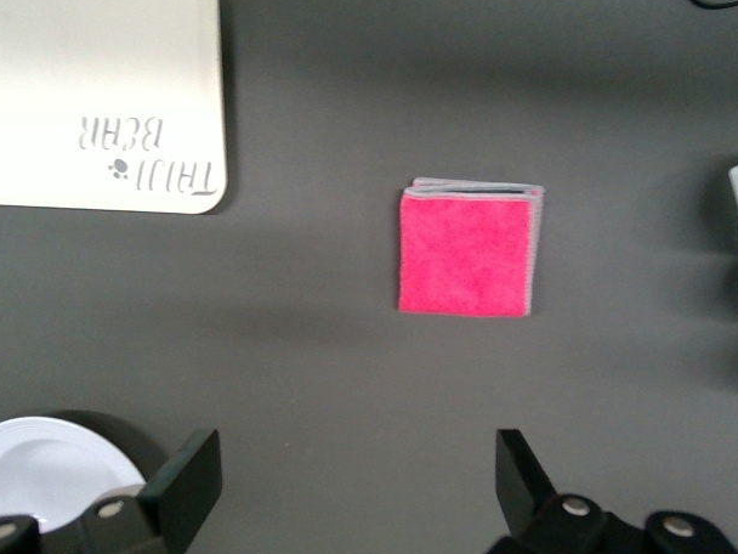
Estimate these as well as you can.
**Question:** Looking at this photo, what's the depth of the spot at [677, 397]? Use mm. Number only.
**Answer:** 450

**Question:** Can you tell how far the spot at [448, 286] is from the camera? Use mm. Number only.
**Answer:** 430

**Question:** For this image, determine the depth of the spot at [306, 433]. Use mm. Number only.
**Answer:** 500

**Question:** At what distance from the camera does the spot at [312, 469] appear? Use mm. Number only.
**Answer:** 511

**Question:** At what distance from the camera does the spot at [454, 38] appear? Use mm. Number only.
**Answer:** 392

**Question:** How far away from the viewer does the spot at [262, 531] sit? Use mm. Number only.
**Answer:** 539

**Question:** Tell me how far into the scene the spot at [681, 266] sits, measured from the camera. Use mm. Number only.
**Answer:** 419

